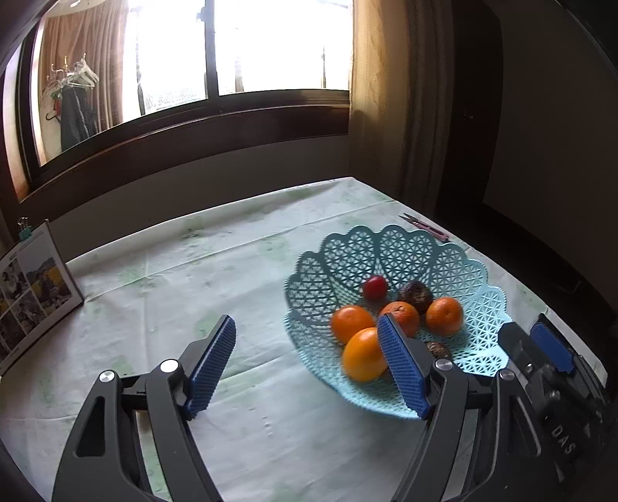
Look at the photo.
<question>What's the distance to the surface at [463, 388] from the camera position?
(A) 3.7 centimeters (B) 1.7 centimeters (C) 2.5 centimeters (D) 5.4 centimeters</question>
<answer>D</answer>
<question>Which one is farther, camera-wise: the surface at [396, 189] or the surface at [128, 290]?
(A) the surface at [128, 290] (B) the surface at [396, 189]</question>
<answer>B</answer>
<question>Which is nearer to us in this shot, the surface at [383, 431] or the surface at [490, 178]?
(A) the surface at [383, 431] (B) the surface at [490, 178]</question>
<answer>A</answer>
